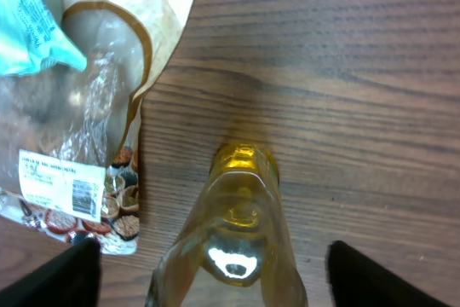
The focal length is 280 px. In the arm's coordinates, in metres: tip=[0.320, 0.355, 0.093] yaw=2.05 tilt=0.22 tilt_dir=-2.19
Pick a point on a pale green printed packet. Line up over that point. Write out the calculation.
Pale green printed packet: pixel (10, 39)
Spot straight below the gripper: (235, 170)
Offset right in the picture ≈ -0.111 m
Offset up in the picture ≈ 0.078 m
Picture right, in the arm's axes = (cos(yaw), sin(yaw)) = (cos(2.05), sin(2.05)) = (-0.461, 0.887)
Picture up, in the arm's axes = (-sin(yaw), cos(yaw)) = (-0.887, -0.461)
Move = offset right × picture right + offset up × picture up = -0.111 × (-0.461, 0.887) + 0.078 × (-0.887, -0.461) = (-0.018, -0.134) m
Goal = tip + move = (0.320, 0.355) + (-0.018, -0.134) = (0.302, 0.221) m
Length of the move = √((-0.018)² + (-0.134)²) = 0.135 m
Lined up before moving (within 0.02 m)? 0.135 ≥ 0.02, so no
